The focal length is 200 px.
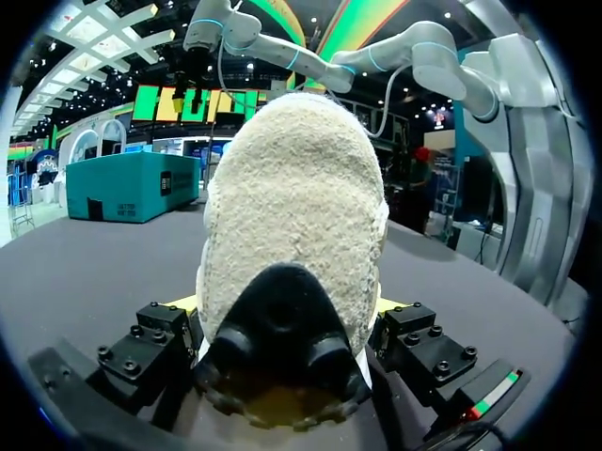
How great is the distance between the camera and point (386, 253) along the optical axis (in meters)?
0.280

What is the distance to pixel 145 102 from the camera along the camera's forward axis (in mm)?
3971

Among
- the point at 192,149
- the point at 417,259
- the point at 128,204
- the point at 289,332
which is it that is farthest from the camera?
the point at 192,149

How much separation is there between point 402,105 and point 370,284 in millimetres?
5079

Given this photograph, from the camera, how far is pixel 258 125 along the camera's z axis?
7.3 centimetres

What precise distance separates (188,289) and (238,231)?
0.121m

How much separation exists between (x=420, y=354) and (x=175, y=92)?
1.848ft

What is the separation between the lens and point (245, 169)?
0.236ft

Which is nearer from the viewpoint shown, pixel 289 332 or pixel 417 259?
pixel 289 332

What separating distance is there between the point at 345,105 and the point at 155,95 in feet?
19.516

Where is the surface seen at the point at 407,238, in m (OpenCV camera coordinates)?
(0.243, 0.028, 0.380)

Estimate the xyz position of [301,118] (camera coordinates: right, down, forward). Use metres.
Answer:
(0.003, -0.042, 0.072)

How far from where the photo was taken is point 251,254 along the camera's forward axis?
0.217 ft

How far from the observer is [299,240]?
0.066 metres

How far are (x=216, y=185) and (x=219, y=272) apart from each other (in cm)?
3.4

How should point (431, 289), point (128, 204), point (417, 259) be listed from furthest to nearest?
1. point (128, 204)
2. point (417, 259)
3. point (431, 289)

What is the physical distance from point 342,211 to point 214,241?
0.156 feet

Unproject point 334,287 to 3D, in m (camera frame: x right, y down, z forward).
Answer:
(0.013, 0.021, 0.063)

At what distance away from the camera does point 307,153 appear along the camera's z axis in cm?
7.2

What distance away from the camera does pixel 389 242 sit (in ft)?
1.106

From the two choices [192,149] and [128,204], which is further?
[192,149]

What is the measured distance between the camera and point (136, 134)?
4.235 meters
